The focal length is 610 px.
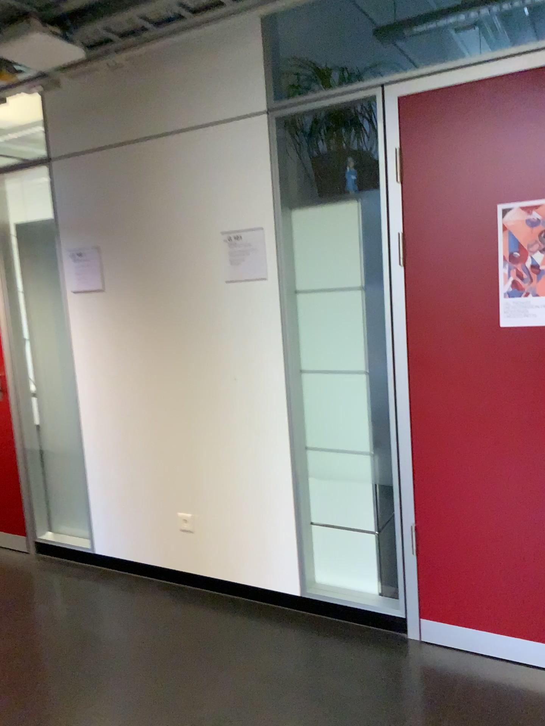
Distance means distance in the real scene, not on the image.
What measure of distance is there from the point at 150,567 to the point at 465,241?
220 centimetres

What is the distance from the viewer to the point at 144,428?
2.99 m

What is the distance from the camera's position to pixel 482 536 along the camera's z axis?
226 centimetres

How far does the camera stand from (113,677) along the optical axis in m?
2.32

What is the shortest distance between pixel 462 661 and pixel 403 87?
2122 millimetres

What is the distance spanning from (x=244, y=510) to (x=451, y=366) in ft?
3.84

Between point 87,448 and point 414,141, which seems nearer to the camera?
point 414,141

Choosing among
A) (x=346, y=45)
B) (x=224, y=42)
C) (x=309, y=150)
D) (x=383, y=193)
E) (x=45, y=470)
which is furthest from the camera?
(x=45, y=470)

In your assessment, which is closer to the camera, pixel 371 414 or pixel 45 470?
pixel 371 414

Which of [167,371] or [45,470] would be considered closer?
[167,371]

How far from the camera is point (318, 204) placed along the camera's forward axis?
2600mm

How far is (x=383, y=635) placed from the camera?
2.47 m

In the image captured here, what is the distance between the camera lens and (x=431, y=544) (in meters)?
2.36

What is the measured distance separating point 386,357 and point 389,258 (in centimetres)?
38

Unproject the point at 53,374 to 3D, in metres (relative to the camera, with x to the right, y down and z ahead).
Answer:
(-1.22, 0.11, 3.40)

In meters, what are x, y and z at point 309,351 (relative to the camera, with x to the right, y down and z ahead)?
(0.17, -0.01, 2.63)

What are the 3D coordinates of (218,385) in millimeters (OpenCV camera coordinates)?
(-239, 139, 2740)

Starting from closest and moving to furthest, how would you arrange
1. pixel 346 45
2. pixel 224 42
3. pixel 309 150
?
pixel 224 42
pixel 309 150
pixel 346 45

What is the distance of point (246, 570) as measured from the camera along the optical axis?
282 centimetres

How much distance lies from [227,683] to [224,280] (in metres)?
1.59

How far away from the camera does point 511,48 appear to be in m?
2.00

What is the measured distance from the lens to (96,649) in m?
2.51

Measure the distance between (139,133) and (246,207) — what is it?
26.3 inches
